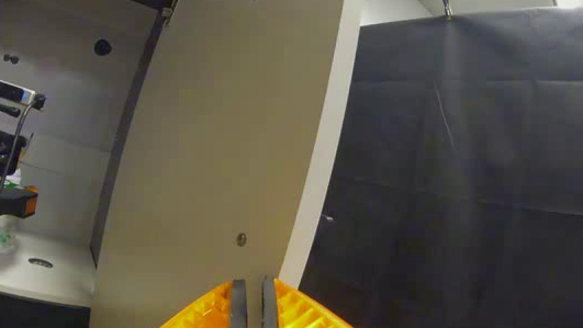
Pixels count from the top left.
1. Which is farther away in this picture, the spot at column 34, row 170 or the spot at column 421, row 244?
The spot at column 421, row 244.
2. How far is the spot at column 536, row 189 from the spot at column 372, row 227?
53.9 cm.
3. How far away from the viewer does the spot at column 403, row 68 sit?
117.5 cm.
